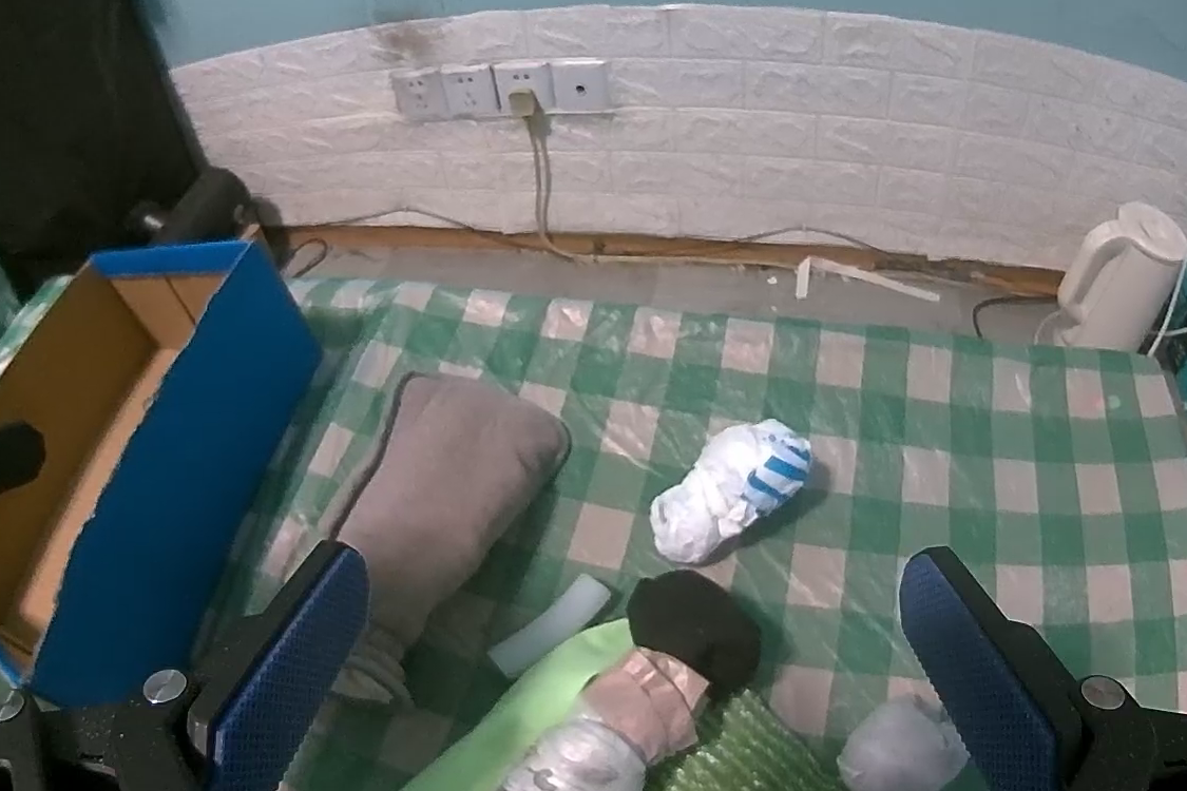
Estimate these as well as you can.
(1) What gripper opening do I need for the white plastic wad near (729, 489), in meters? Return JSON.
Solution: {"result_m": 0.046}
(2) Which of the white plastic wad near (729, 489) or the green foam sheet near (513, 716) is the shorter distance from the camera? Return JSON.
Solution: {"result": "green foam sheet"}
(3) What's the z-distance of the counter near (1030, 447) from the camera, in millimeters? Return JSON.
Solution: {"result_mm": 355}
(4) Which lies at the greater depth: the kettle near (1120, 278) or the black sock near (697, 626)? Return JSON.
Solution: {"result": "kettle"}
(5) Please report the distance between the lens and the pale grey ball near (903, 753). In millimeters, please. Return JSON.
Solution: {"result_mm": 219}
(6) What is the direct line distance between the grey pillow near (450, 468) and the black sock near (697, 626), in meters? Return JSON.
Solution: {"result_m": 0.153}
